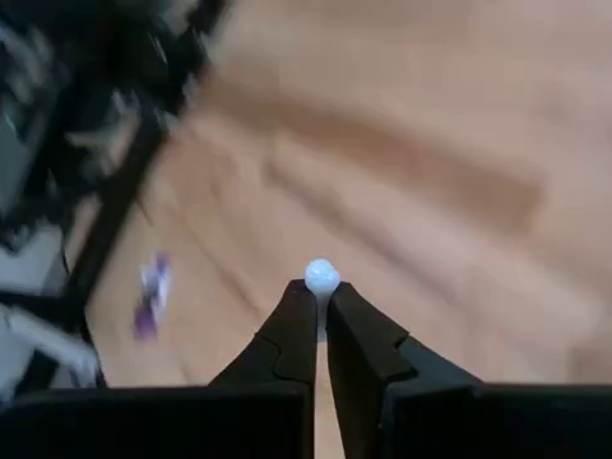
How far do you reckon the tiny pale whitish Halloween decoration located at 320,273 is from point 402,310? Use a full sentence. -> The 3D distance between the tiny pale whitish Halloween decoration located at 320,273 and point 402,310 comes to 17.2 centimetres.
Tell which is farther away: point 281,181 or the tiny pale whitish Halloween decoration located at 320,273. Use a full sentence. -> Between point 281,181 and the tiny pale whitish Halloween decoration located at 320,273, the more distant from the lens is point 281,181.
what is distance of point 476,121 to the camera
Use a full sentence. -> The camera sees point 476,121 at a depth of 25.9 centimetres.
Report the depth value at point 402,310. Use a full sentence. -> The depth of point 402,310 is 25.9 centimetres.
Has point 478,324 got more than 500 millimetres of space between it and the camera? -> no
